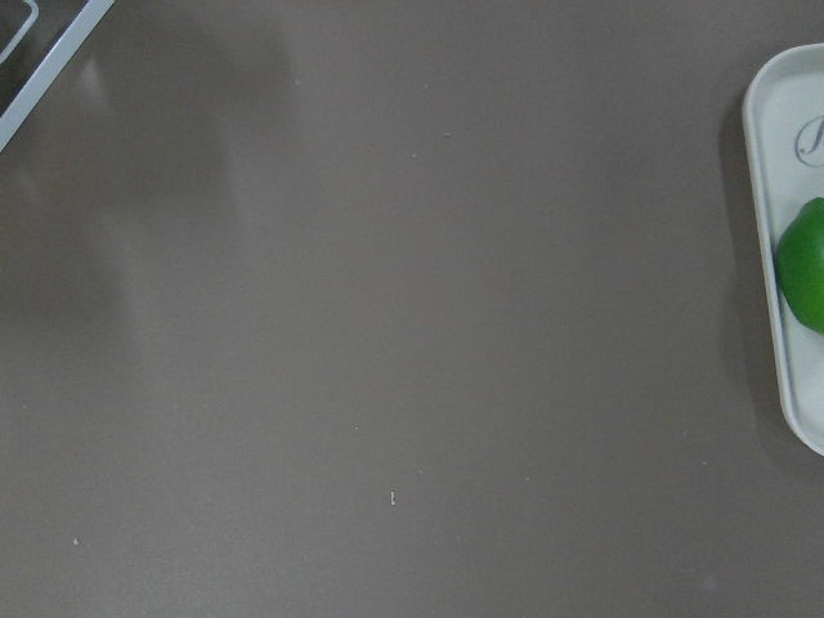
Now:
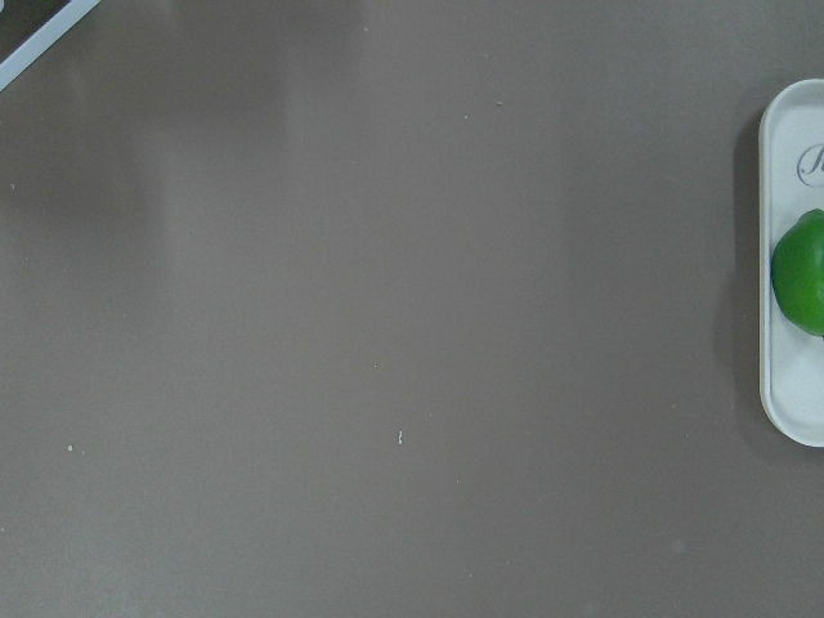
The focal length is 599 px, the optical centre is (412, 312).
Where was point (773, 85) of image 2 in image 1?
[755, 59]
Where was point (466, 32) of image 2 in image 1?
[403, 65]
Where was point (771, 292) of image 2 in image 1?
[780, 294]
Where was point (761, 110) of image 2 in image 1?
[743, 89]
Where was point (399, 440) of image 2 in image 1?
[391, 502]
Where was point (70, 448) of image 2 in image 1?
[76, 542]
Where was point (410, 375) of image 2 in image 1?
[393, 433]
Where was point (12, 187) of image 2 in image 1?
out of view
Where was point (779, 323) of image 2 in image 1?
[794, 327]
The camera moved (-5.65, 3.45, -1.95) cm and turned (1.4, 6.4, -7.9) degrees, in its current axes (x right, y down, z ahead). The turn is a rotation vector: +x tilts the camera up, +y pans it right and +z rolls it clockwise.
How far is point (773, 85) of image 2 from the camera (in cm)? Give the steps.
Same point in image 1: (755, 59)
Lens distortion: small
Without the rotation = (755, 59) rotated by (-1.4, -6.4, 7.9) degrees = (697, 132)
Shift in x = 697 - 773 = -76 px
Pixels from centre = 697 - 412 = 285 px
Depth = (focal length * move right - pixels from centre * move ahead) / shift = (599 * (-5.65) - 285 * (-1.95)) / (-76) = (-3384.35 - (-555.75)) / (-76) = -2828.6 / (-76) = 37.2 cm
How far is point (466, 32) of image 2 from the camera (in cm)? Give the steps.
Same point in image 1: (403, 65)
Lens distortion: small
Without the rotation = (403, 65) rotated by (-1.4, -6.4, 7.9) degrees = (369, 77)
Shift in x = 369 - 466 = -97 px
Pixels from centre = 369 - 412 = -43 px
Depth = (focal length * move right - pixels from centre * move ahead) / shift = (599 * (-5.65) - (-43) * (-1.95)) / (-97) = (-3384.35 - 83.85) / (-97) = -3468.2 / (-97) = 35.8 cm
